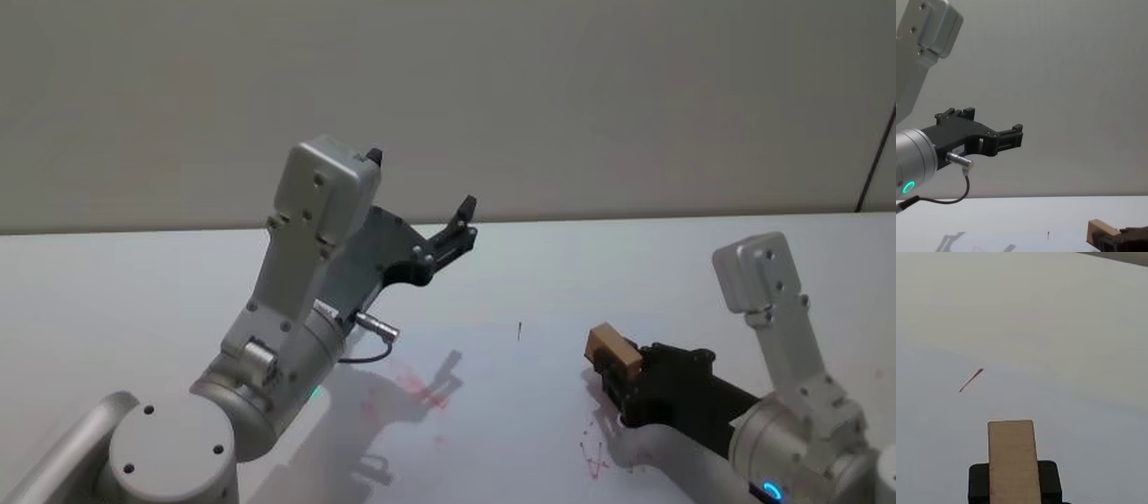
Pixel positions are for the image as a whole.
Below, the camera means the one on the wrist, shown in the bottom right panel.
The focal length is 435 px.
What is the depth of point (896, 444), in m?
0.24
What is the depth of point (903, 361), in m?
0.28
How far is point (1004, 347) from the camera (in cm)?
28.2
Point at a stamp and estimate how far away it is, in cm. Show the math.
Location: (1014, 480)
Edge pixels: (988, 493), (1040, 490)
Span in the image = √((1040 - 988)² + (493 - 490)²) = 52 px
Actual span ≈ 1.8 cm
Distance from the camera = focal length × actual span / span in the image = 435 × 1.8 / 52 = 15.1 cm
